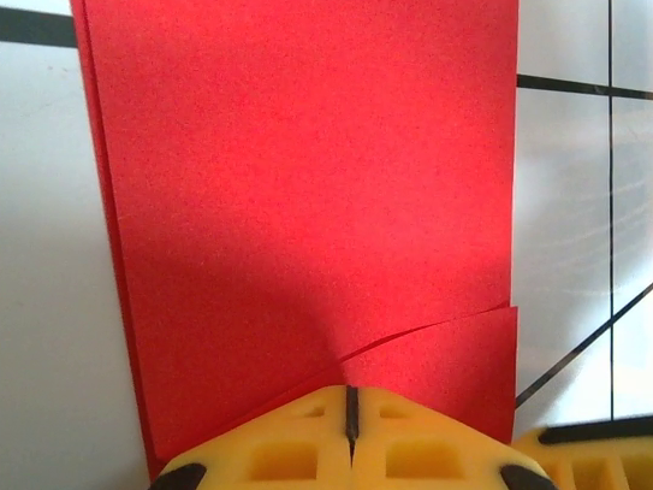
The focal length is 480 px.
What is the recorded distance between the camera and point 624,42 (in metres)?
0.20

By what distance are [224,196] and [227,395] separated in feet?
0.11

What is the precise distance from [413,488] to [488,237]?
87 millimetres

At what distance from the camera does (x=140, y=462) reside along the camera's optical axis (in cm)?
7.2

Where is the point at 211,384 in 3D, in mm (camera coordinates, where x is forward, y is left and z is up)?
(79, 19, -23)

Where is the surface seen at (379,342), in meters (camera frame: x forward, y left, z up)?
(0.105, -0.012, -0.021)

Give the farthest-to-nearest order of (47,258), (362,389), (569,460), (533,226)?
(533,226) > (569,460) > (362,389) > (47,258)

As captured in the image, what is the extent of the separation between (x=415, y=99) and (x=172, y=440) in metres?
0.08

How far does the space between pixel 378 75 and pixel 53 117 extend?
0.06 meters

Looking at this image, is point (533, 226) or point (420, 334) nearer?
point (420, 334)

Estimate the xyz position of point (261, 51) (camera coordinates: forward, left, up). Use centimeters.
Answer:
(8.1, 1.1, 3.3)

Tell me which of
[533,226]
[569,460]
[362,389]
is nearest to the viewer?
[362,389]

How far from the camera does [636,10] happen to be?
0.21m

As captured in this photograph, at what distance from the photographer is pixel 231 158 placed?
78mm

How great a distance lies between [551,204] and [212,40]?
129mm

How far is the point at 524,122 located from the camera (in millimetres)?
144

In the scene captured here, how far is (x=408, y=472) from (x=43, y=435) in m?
0.05

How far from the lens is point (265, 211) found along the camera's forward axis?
83 mm

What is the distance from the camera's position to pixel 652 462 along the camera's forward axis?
104 millimetres

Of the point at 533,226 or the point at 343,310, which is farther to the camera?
the point at 533,226

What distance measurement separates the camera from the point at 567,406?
0.18 metres

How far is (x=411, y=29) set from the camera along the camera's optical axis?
4.16 inches

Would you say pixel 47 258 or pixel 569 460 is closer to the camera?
pixel 47 258
